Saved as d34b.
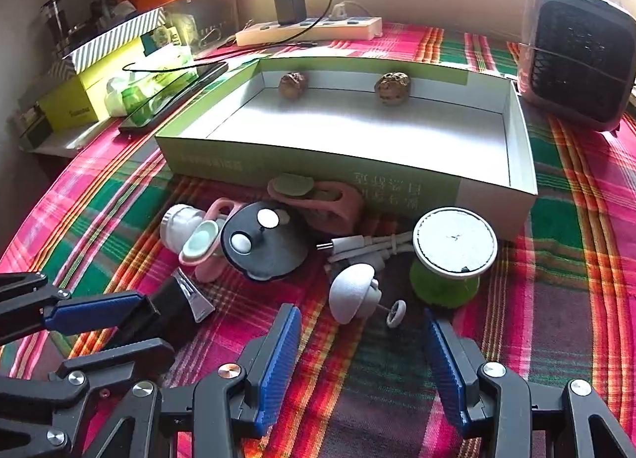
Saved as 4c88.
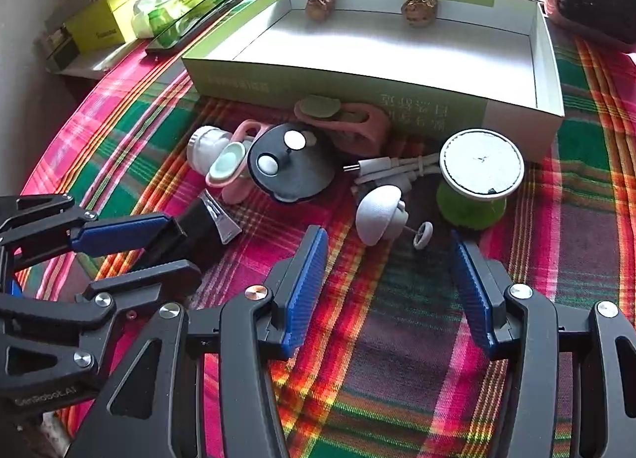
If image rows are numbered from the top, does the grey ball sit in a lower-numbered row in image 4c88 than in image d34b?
Yes
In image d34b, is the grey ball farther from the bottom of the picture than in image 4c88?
No
